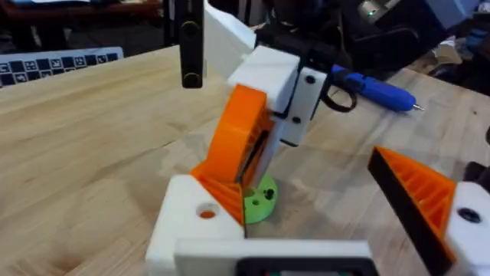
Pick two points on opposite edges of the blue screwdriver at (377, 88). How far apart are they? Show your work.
Actual size ≈ 4.5 cm
Edges: (373, 100), (380, 81)
Size in the image = √((380 − 373)² + (100 − 81)²) = 20 px
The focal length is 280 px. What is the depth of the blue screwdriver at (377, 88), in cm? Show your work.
Depth = focal length × actual size / size in the image = 280 × 4.5 / 20 = 63.0 cm
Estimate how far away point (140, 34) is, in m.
3.146
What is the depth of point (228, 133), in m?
0.139
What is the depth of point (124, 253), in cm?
28.9
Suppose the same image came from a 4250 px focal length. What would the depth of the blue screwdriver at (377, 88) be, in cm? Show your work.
Depth = focal length × actual size / size in the image = 4250 × 4.5 / 20 = 956.2 cm
